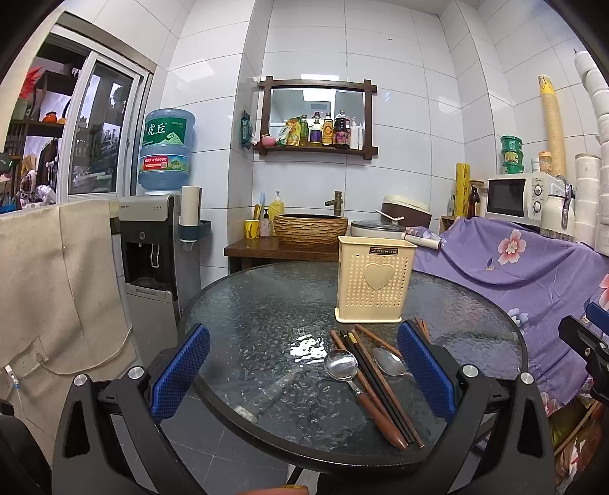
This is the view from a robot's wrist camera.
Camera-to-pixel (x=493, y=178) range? Pixel (x=493, y=178) lies at roughly 0.91 meters from the camera.
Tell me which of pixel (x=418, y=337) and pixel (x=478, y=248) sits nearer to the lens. Between pixel (x=418, y=337) and pixel (x=478, y=248), the one closer to the camera is pixel (x=418, y=337).
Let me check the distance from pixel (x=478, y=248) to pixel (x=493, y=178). The distance separating pixel (x=478, y=248) and pixel (x=493, y=178) is roughly 0.43 meters.
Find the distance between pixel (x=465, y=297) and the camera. Pixel (x=465, y=297) sits 0.54 meters from the camera.
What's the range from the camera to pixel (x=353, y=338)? Along the camera's viewing axis, pixel (x=353, y=338) is 0.36 meters out.
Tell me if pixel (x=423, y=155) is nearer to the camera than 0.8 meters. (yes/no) No
